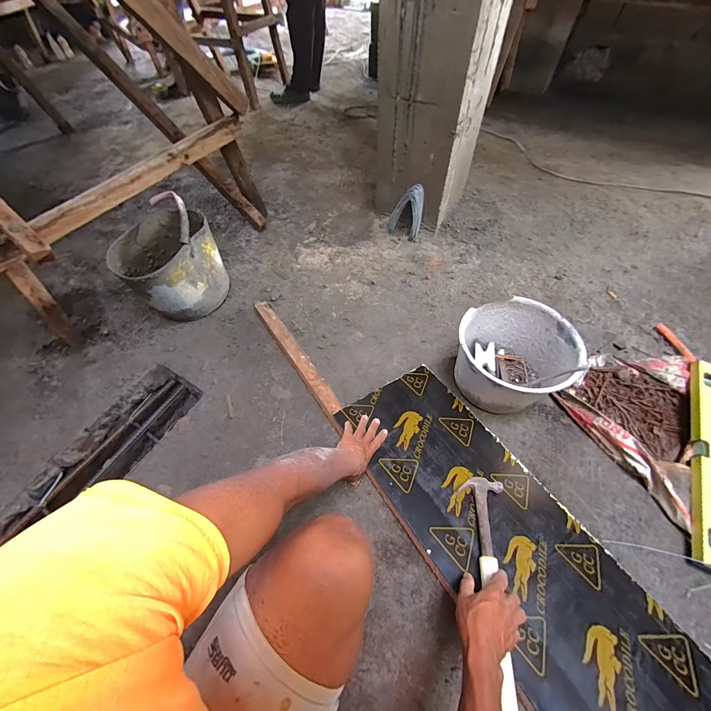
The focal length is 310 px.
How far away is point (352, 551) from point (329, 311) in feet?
2.66

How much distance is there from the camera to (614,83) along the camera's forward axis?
6.223 feet

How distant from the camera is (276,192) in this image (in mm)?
1451

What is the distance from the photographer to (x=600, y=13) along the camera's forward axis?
1.70m

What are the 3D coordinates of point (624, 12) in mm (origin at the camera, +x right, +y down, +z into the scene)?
(1471, -1876, 1687)

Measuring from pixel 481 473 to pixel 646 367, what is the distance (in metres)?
0.58

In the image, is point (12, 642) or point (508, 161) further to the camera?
point (508, 161)

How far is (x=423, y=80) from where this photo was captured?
0.92 metres

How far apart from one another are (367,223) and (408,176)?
0.814 feet

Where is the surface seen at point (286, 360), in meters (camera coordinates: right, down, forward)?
(-0.211, 0.014, 0.939)

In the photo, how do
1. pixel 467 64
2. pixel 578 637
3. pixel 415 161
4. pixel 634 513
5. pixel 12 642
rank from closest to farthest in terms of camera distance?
pixel 12 642 → pixel 578 637 → pixel 634 513 → pixel 467 64 → pixel 415 161

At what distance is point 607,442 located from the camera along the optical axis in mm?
751

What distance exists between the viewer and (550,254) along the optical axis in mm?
1158

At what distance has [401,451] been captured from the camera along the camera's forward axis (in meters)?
0.73

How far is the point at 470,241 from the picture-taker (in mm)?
1214

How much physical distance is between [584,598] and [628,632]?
0.261 feet

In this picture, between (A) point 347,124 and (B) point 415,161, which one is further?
(A) point 347,124

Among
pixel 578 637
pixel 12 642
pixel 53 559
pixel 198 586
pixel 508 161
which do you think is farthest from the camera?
pixel 508 161

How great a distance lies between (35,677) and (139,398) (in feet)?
3.11

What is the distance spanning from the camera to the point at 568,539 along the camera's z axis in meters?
0.65

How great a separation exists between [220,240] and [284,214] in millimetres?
306

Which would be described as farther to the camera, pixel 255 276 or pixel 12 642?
pixel 255 276

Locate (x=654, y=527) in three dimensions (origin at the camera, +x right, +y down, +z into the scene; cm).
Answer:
(65.3, 37.6, 67.2)
